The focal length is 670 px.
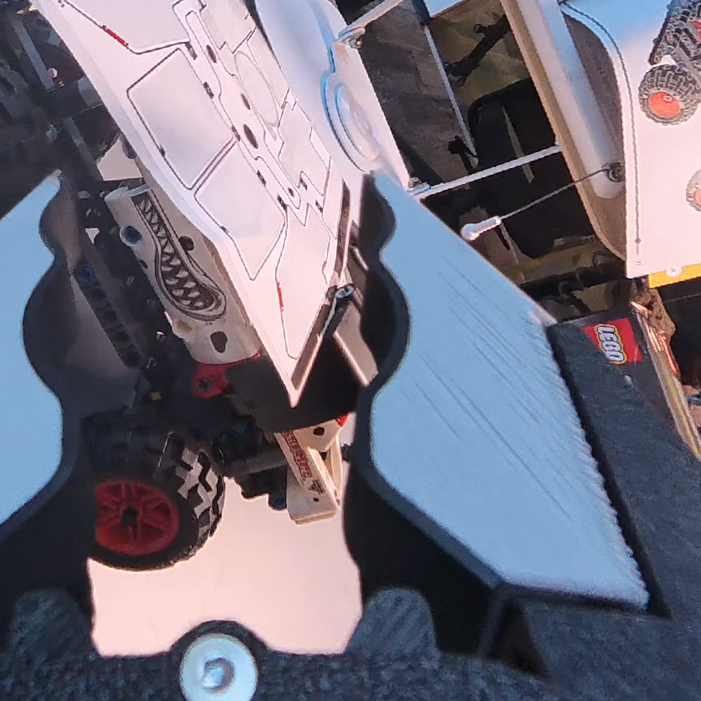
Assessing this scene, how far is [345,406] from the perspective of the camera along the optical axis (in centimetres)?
18.3

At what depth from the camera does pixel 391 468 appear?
3.07 inches

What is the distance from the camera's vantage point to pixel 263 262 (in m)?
0.16

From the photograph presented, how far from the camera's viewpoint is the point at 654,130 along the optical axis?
0.40m

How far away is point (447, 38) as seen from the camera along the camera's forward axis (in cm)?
390.6

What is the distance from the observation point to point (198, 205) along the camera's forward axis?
0.14 m

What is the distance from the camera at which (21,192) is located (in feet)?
0.45

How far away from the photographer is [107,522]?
0.18 m
